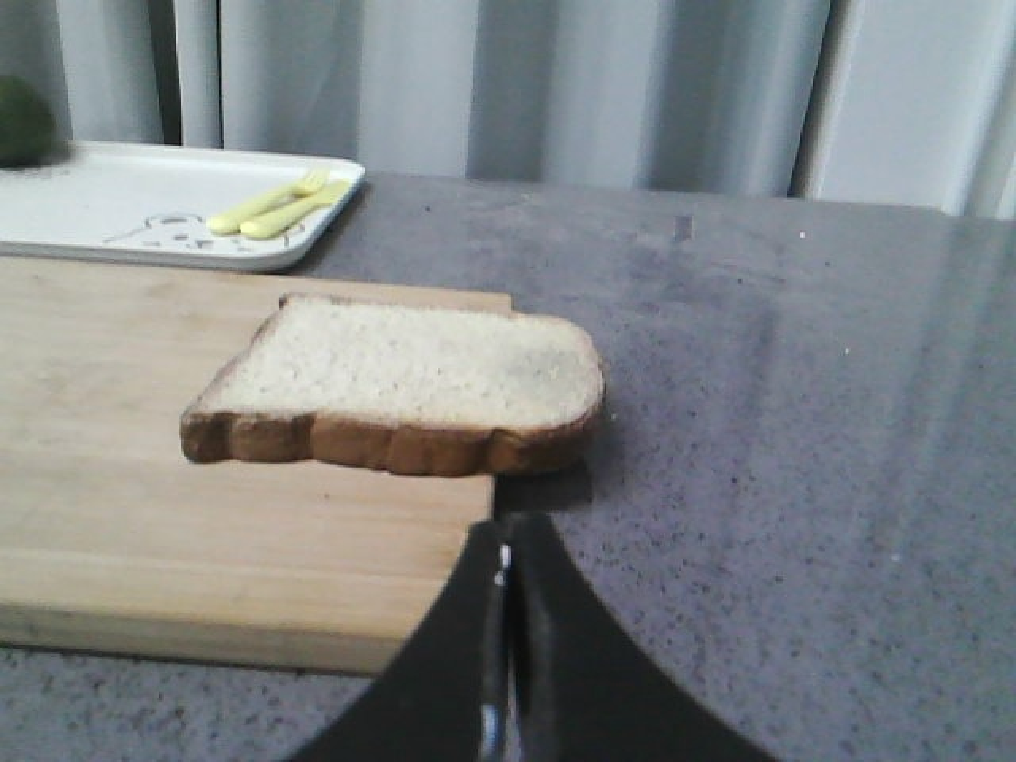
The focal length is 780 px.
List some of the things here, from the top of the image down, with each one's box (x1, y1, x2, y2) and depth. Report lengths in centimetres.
white tray: [0, 141, 365, 271], 56.8 cm
yellow plastic utensil: [206, 168, 329, 235], 52.1 cm
yellow plastic utensil: [240, 181, 351, 240], 52.5 cm
wooden cutting board: [0, 256, 510, 672], 22.1 cm
bread slice: [181, 295, 605, 476], 27.7 cm

